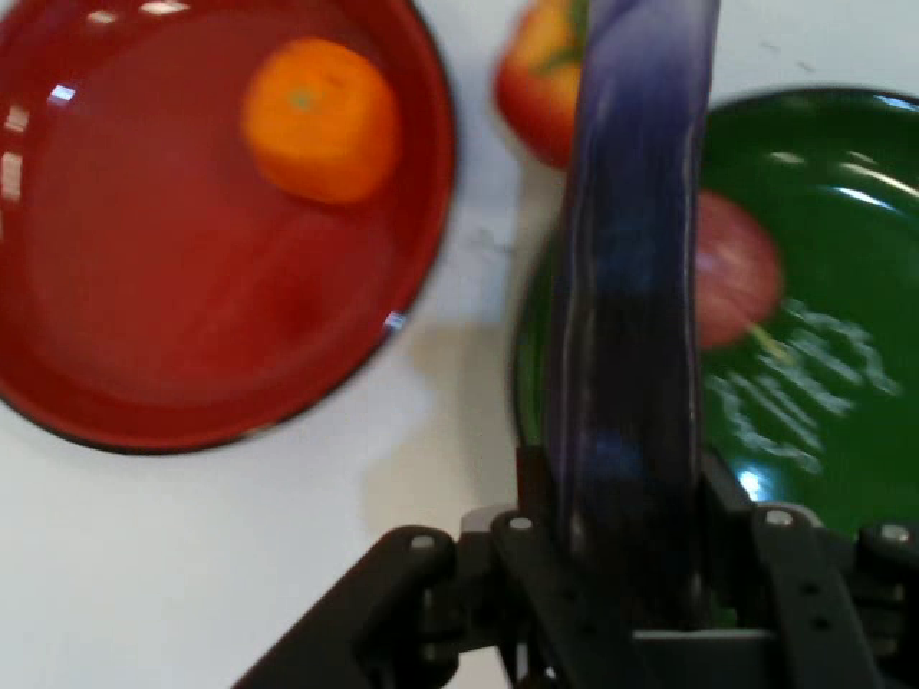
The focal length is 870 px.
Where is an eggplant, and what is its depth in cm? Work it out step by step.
Position in the image: (632, 289)
Edge pixels: (553, 305), (695, 311)
Apparent span = sqrt((695 - 553)**2 + (311 - 305)**2) = 142 px
Real span ~ 2.7 cm
Distance from the camera = focal length * real span / apparent span = 870 * 2.7 / 142 = 16.5 cm
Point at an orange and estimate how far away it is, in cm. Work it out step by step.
Position in the image: (319, 118)
Edge pixels: (247, 92), (399, 153)
Apparent span = sqrt((399 - 247)**2 + (153 - 92)**2) = 164 px
Real span ~ 6.9 cm
Distance from the camera = focal length * real span / apparent span = 870 * 6.9 / 164 = 36.6 cm
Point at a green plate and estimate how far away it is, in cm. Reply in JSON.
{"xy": [849, 129], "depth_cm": 36.5}
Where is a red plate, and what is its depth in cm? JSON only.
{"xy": [129, 330], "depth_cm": 40.2}
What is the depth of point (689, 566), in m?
0.154
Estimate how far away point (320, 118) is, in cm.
35.1
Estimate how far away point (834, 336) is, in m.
0.362
